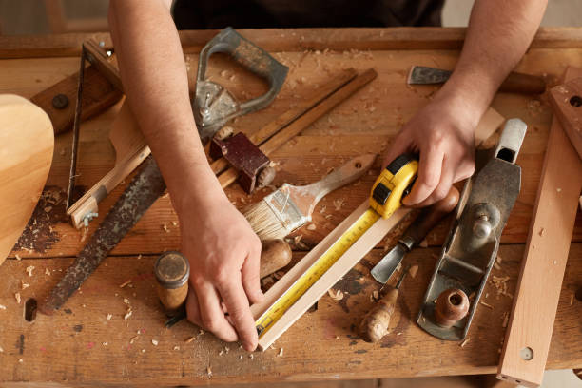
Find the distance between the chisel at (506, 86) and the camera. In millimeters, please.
Roughly 1037 millimeters.

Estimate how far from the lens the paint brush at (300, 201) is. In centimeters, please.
Roughly 94.7 centimeters.

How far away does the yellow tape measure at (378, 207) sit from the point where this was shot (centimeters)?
Roughly 93.7 centimeters.

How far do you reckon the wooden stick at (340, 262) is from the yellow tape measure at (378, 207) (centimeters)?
Roughly 8.0 centimeters.

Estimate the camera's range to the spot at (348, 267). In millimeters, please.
Roughly 911 millimeters.

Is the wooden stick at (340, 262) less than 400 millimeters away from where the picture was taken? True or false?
False.

